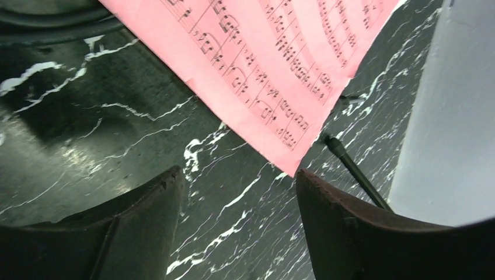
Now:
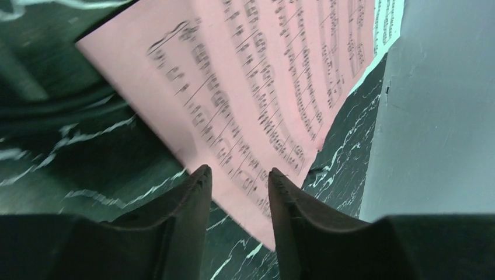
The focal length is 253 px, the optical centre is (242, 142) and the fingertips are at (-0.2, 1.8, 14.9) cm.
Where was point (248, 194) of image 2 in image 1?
[267, 123]
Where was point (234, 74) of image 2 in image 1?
out of view
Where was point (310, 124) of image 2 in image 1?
[340, 49]
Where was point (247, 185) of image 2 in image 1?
[266, 114]
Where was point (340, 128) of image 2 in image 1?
[383, 50]
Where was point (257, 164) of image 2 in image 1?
[276, 94]
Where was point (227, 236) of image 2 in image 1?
[254, 157]
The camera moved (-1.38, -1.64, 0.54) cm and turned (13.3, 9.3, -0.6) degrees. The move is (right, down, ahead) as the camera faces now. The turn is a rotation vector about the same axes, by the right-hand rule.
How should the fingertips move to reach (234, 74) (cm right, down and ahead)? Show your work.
Match in image 1: out of view, so can't triangulate
Depth by eye ≈ 16.9 cm
Right of the camera = (x − centre x) × depth / focal length = (234 − 242) × 16.9 / 253 = -0.5 cm
Down from the camera = (y − centre y) × depth / focal length = (74 − 142) × 16.9 / 253 = -4.5 cm
From the fingertips = (right, down, depth) − fingertips = (-0.5, -4.5, 16.9) − (-0.2, 1.8, 14.9) = (-0.3, -6.3, 2.0) cm
If I closed now, would that point be between the fingertips? no
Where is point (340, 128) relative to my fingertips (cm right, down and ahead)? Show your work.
Match in image 1: (383, 50)
Lens distortion: small, but there's too little parallax to triangulate reliably
Depth by eye ≈ 36.1 cm
Right of the camera = (x − centre x) × depth / focal length = (340 − 242) × 36.1 / 253 = 14.0 cm
Down from the camera = (y − centre y) × depth / focal length = (128 − 142) × 36.1 / 253 = -2.0 cm
From the fingertips = (right, down, depth) − fingertips = (14.0, -2.0, 36.1) − (-0.2, 1.8, 14.9) = (14.2, -3.8, 21.2) cm
If I closed now, would that point be between the fingertips? no
